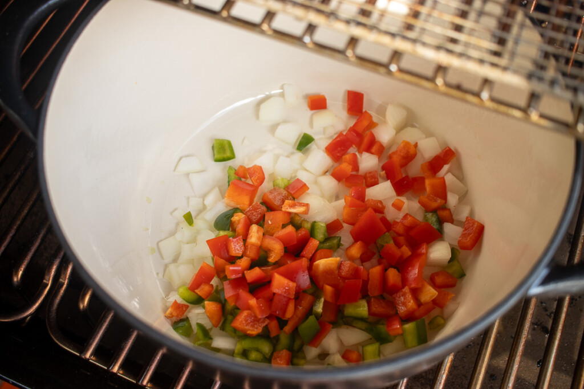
Q1. Find the true width of the diced red bell pepper at <413, 270>.
A1. Approx. 1.3 cm

Q2. Planning a pinch grasp on the chopped vegetable pile at <321, 241>: how wide is it?
A2. Approx. 16.7 cm

